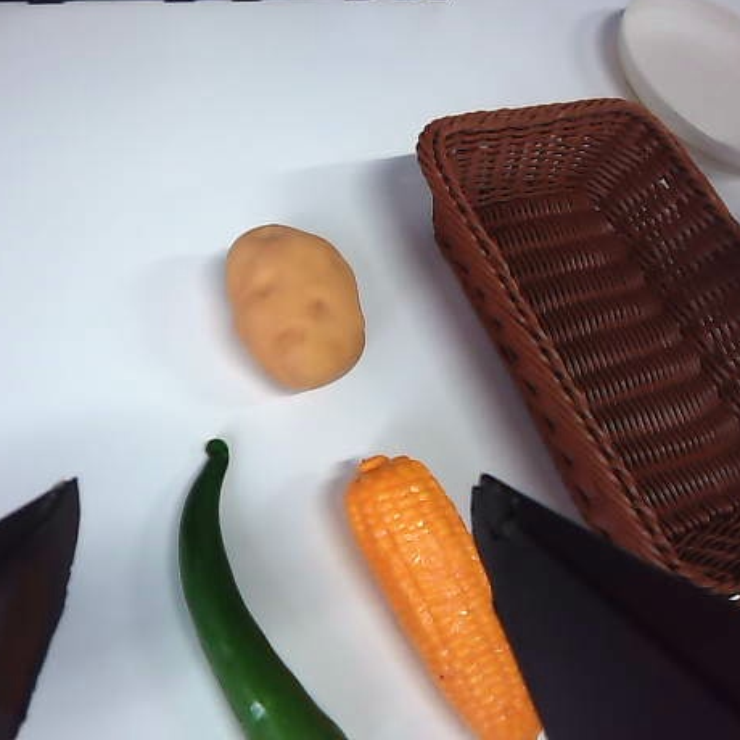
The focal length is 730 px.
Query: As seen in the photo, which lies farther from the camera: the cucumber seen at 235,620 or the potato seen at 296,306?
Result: The potato.
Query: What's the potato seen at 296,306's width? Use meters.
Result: Approximately 0.065 meters.
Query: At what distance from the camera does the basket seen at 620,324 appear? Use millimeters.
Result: Approximately 449 millimeters.
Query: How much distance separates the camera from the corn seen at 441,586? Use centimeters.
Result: Approximately 30.2 centimeters.
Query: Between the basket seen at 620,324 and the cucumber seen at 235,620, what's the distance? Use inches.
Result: Approximately 11.9 inches.
